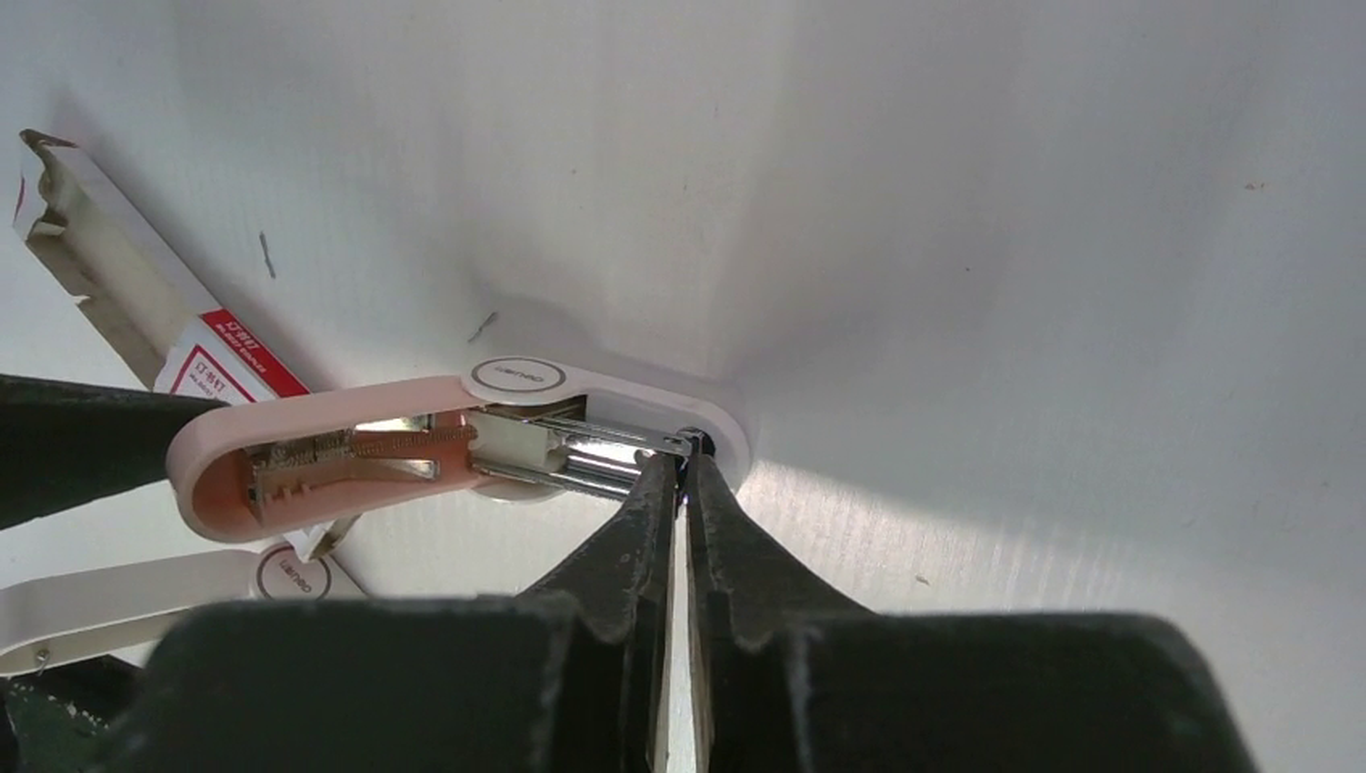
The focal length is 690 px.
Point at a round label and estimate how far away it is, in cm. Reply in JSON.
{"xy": [514, 374], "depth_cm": 15.5}
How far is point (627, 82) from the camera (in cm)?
14.2
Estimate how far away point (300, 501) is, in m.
0.131
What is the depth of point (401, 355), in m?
0.184
